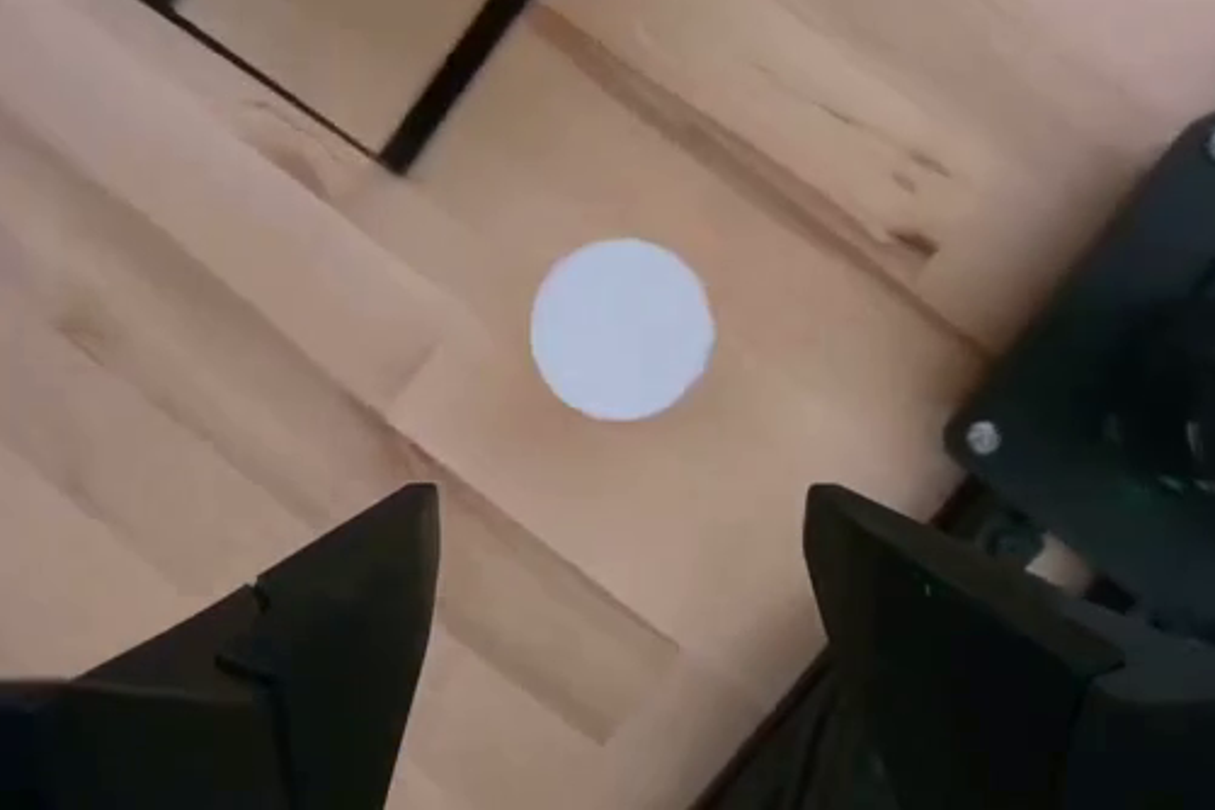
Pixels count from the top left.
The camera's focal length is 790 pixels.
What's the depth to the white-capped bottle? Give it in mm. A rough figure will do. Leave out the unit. 193
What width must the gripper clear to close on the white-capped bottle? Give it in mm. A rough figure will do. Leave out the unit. 45
